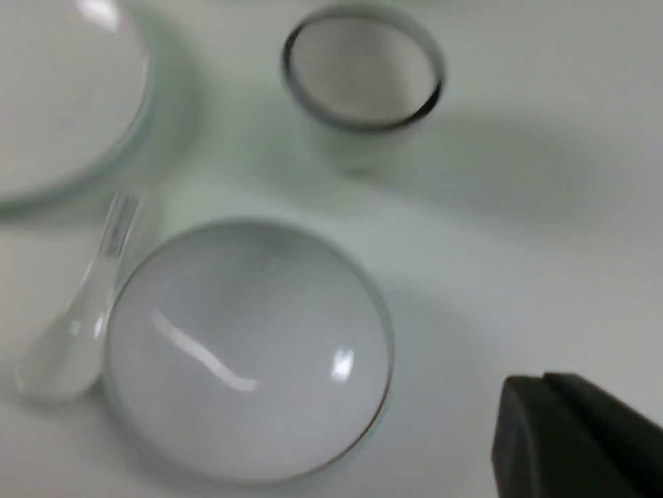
A string stretched from the surface at x=399, y=91 to the surface at x=27, y=442 would measure 25.4 cm.
The actual distance between the surface at x=460, y=262 and the surface at x=212, y=164 is close to 15.7 cm.
Weighing the surface at x=128, y=427 against the surface at x=212, y=164 for camera distance, the nearer is the surface at x=128, y=427.
Looking through the camera, the surface at x=401, y=274 is about 35.5 cm away.
